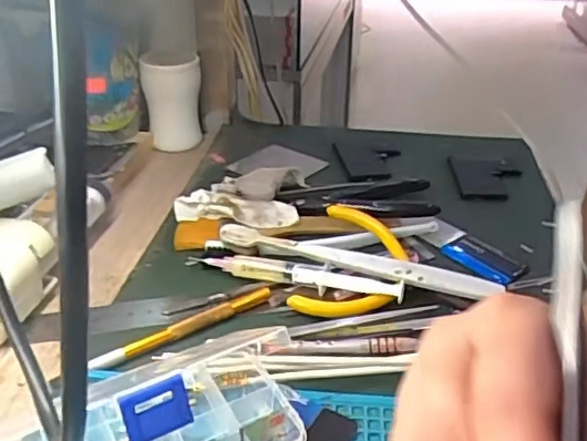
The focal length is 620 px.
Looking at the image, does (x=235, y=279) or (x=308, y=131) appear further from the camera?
(x=308, y=131)

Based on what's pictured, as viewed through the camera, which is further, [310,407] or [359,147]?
[359,147]

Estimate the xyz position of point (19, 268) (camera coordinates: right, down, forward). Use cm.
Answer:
(-16.1, 2.8, 36.4)

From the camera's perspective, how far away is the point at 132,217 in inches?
18.90

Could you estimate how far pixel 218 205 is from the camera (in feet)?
1.51

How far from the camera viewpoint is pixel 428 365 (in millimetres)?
195

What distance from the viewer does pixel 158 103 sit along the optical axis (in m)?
0.56

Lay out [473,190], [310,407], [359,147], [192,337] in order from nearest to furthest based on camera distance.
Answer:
[310,407], [192,337], [473,190], [359,147]

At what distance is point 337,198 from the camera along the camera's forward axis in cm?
48.8

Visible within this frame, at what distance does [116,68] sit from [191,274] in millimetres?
216

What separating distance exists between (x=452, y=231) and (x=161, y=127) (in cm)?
28.6

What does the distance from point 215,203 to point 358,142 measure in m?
0.19

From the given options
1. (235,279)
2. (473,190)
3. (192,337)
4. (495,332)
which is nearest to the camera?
(495,332)

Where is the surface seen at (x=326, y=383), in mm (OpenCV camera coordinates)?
(17, 85, 323)

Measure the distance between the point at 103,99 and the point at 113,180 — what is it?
0.08m

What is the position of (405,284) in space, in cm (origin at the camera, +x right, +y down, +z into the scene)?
(7.0, 3.9, 38.4)

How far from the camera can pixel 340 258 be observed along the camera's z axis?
396 mm

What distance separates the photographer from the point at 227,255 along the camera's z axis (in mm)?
415

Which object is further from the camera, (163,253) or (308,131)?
(308,131)

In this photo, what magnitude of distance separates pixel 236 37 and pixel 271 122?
117 mm

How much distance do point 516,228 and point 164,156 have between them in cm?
31.8

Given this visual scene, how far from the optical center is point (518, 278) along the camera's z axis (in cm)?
40.8

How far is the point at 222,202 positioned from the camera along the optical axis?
1.528 ft
